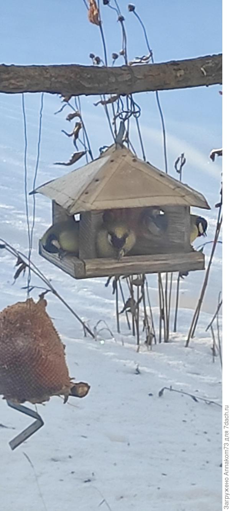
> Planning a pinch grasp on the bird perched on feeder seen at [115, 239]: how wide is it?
Somewhere near 6cm.
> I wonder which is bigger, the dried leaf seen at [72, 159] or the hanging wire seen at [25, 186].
The hanging wire, I'd say.
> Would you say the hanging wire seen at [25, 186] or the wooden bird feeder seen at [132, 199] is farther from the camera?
That would be the hanging wire.
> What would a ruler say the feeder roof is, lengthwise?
I make the feeder roof about 25cm.
